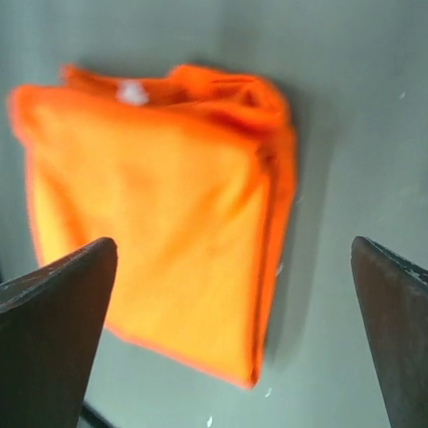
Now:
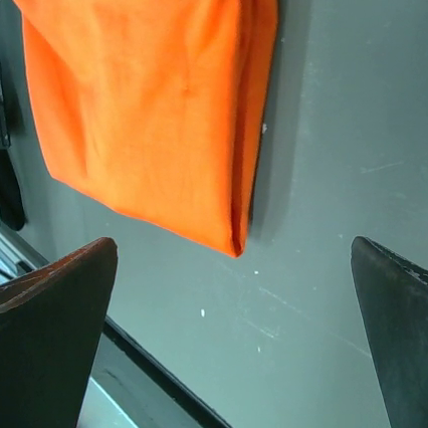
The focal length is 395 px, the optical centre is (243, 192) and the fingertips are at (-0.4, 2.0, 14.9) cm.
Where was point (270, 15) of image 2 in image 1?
[289, 188]
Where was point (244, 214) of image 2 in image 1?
[260, 347]
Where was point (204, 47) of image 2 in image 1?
[231, 220]
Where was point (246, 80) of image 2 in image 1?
[266, 241]
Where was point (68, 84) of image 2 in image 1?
[81, 220]
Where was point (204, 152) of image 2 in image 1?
[227, 301]
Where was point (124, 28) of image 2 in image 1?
[149, 190]
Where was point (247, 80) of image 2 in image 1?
[267, 240]
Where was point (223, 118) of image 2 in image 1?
[247, 275]
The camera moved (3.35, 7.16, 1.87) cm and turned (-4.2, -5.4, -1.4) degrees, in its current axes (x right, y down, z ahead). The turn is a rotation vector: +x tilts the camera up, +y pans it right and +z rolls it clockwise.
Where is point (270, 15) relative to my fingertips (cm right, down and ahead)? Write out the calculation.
Match in image 1: (289, 188)
Lens distortion: small
With the camera's turn undone = (289, 188) rotated by (4.2, 5.4, 1.4) degrees = (328, 160)
Shift in y = 160 - 15 = 145 px
Pixels from centre = 160 - 192 = -32 px
Depth = (focal length * move down - pixels from centre * move ahead) / shift = (395 * 7.16 - (-32) * 1.87) / 145 = (2828.2 - (-59.84)) / 145 = 2888.04 / 145 = 19.9 cm
Right of the camera = (x - centre x) * depth / focal length = (270 - 243) * 19.9 / 395 = 1.4 cm
Down from the camera = (y - centre y) * depth / focal length = (15 - 192) * 19.9 / 395 = -8.9 cm
From the fingertips = (right, down, depth) - fingertips = (1.4, -8.9, 19.9) - (-0.4, 2.0, 14.9) = (1.8, -10.9, 5.0) cm
Is that point where the fingertips would close? no
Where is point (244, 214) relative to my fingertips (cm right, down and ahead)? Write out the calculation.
Match in image 1: (260, 347)
Lens distortion: small
With the camera's turn undone = (260, 347) rotated by (4.2, 5.4, 1.4) degrees = (293, 316)
Shift in y = 316 - 214 = 102 px
Pixels from centre = 316 - 192 = 124 px
Depth = (focal length * move down - pixels from centre * move ahead) / shift = (395 * 7.16 - 124 * 1.87) / 102 = (2828.2 - 231.88) / 102 = 2596.32 / 102 = 25.5 cm
Right of the camera = (x - centre x) * depth / focal length = (244 - 243) * 25.5 / 395 = 0.1 cm
Down from the camera = (y - centre y) * depth / focal length = (214 - 192) * 25.5 / 395 = 1.4 cm
From the fingertips = (right, down, depth) - fingertips = (0.1, 1.4, 25.5) - (-0.4, 2.0, 14.9) = (0.5, -0.6, 10.6) cm
Is that point where the fingertips would close? no
